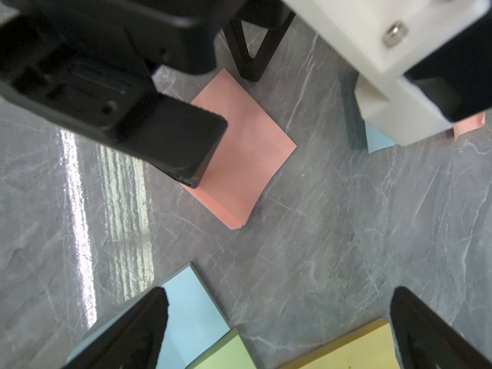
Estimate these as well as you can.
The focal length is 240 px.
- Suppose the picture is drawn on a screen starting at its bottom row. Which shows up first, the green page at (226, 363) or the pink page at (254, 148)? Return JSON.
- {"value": "the green page"}
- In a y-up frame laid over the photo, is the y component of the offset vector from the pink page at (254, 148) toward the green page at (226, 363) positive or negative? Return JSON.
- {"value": "negative"}
